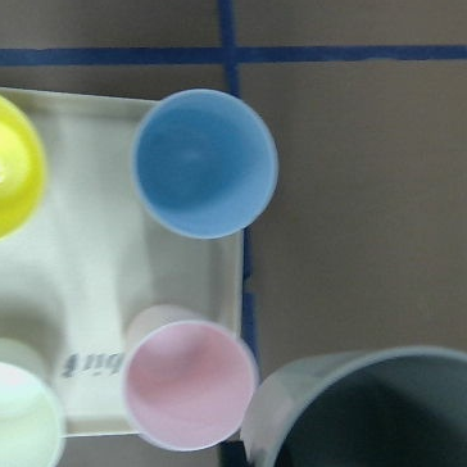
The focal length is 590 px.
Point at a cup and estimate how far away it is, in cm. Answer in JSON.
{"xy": [205, 161], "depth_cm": 36.7}
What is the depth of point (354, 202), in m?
0.421
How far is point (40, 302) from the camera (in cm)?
37.8
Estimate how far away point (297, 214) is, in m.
0.412
